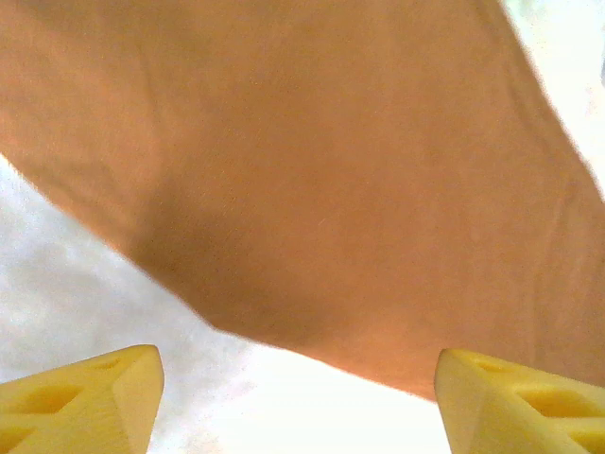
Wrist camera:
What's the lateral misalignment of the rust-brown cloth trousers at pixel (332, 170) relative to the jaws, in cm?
1.7 centimeters right

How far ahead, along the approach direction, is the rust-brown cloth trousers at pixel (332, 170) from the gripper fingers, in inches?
about 4.8 inches

